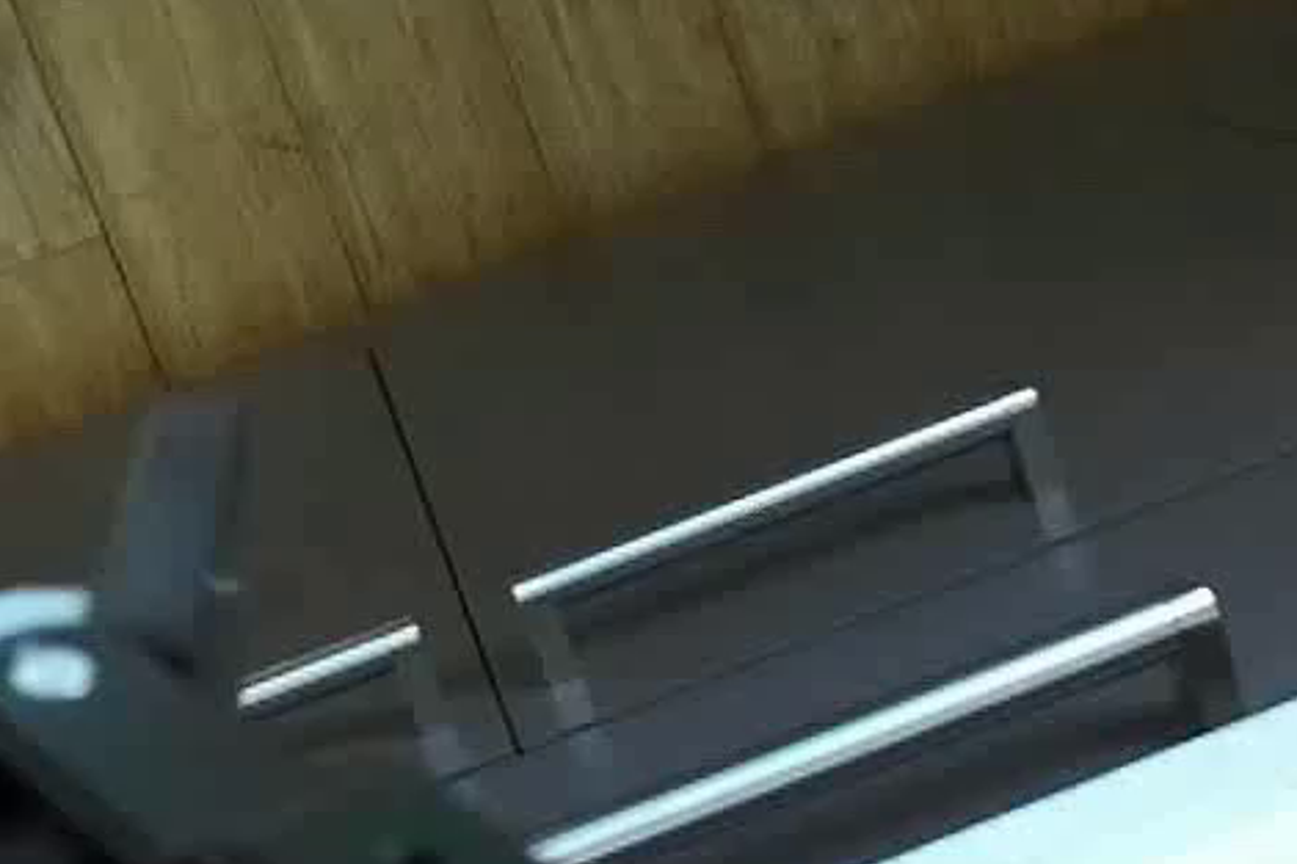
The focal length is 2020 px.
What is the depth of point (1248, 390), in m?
0.631
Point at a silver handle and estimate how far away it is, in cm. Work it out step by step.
Position in the image: (912, 448)
Edge pixels: (514, 600), (1039, 399)
Size in the image = sqrt((1039 - 514)^2 + (600 - 399)^2) = 562 px
Physical size: about 18.2 cm
Distance from the camera = focal length * physical size / size in the image = 2020 * 18.2 / 562 = 65.4 cm
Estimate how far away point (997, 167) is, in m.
1.039
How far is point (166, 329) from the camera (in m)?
1.284
